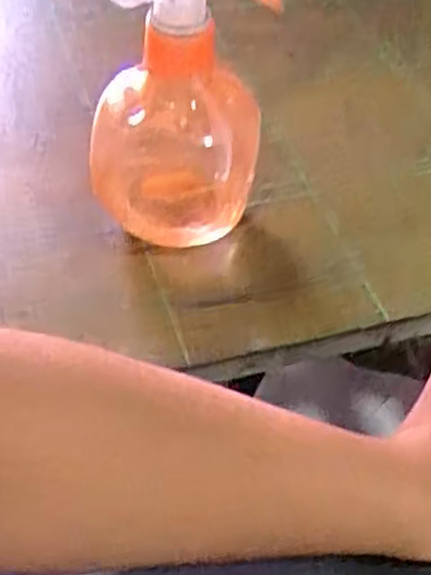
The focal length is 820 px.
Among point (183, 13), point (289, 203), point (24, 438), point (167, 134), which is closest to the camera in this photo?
point (24, 438)

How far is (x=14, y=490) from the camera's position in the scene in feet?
0.695

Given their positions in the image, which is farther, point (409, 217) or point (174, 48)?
point (409, 217)

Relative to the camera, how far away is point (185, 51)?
14.45 inches

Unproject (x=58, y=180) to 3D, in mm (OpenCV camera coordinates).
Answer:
(-87, -59, 458)

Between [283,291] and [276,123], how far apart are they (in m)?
0.129

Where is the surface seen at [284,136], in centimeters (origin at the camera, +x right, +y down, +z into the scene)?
(4.1, -8.8, 48.7)

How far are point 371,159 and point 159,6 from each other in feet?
0.505

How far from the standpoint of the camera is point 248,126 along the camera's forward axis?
0.399 meters

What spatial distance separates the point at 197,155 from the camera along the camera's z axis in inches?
15.89

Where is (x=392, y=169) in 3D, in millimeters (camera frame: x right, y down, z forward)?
(97, -64, 453)

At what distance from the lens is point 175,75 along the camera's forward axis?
382mm

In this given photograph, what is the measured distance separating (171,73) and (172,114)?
23mm

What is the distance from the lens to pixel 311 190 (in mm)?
458

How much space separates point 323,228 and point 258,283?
57 mm

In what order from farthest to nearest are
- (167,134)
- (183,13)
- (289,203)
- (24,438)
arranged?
1. (289,203)
2. (167,134)
3. (183,13)
4. (24,438)

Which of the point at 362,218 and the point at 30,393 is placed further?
the point at 362,218

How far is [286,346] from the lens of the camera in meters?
0.388

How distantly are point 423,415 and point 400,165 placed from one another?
0.176 m

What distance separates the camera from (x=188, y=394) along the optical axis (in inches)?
9.77

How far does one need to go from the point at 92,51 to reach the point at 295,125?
16.3 centimetres

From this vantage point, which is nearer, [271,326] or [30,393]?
[30,393]

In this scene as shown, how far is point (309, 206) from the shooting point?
453 millimetres
